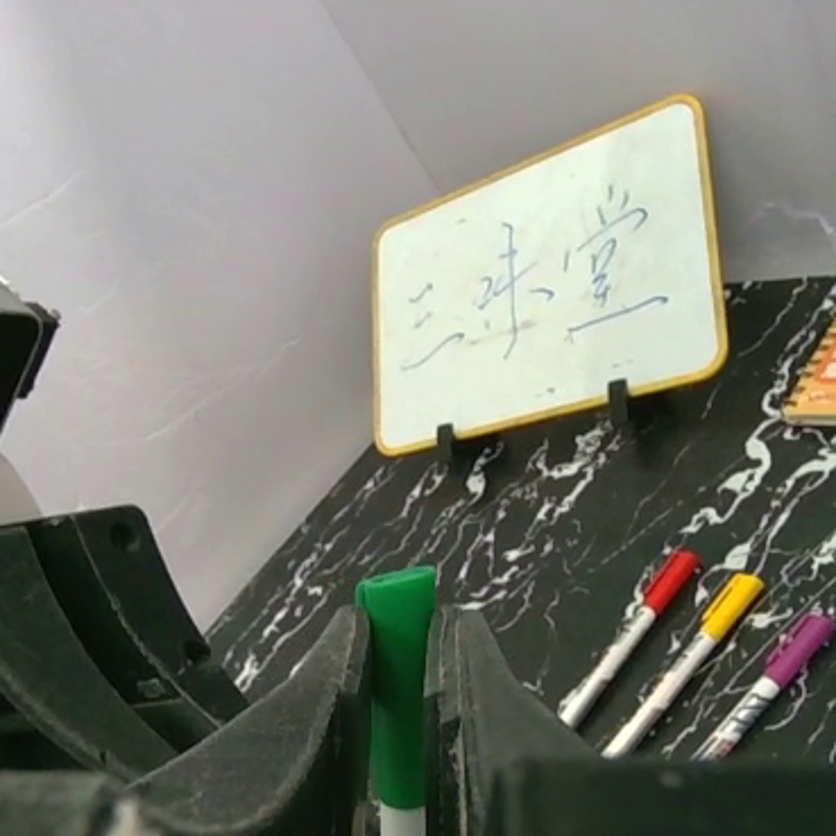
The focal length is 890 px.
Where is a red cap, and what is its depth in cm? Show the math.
Pixel: (674, 574)
Opposite edges: (649, 605), (692, 552)
Size in the image = sqrt((692 - 649)^2 + (605 - 552)^2) = 68 px
True size ≈ 3.9 cm
Distance from the camera = focal length * true size / size in the image = 890 * 3.9 / 68 = 51.0 cm
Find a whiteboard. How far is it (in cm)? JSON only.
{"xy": [558, 279], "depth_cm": 65.8}
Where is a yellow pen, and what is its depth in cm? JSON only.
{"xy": [739, 594], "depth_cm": 45.5}
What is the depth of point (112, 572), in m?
0.196
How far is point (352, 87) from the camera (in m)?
0.797
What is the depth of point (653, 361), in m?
0.599
